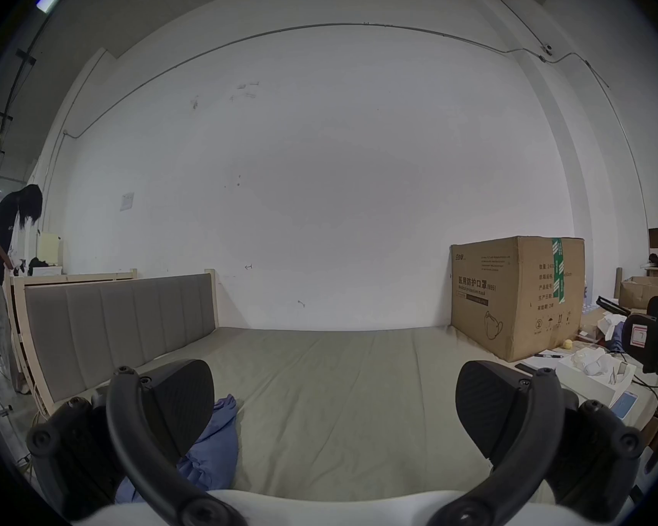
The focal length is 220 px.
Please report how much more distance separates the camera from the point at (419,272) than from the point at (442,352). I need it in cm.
Measured from the camera, the point at (419,272) sits behind the point at (442,352) by 41 centimetres.

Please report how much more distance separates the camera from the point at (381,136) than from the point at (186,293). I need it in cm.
Measured from the camera, the point at (381,136) sits behind the point at (186,293) by 22 centimetres.

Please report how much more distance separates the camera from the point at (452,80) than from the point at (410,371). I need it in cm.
Measured from the camera, the point at (452,80) sits behind the point at (410,371) by 46 centimetres.

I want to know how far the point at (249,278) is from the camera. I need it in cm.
The camera sees the point at (249,278) at a depth of 130 centimetres.

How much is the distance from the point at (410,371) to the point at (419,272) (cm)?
The point at (410,371) and the point at (419,272) are 67 centimetres apart.

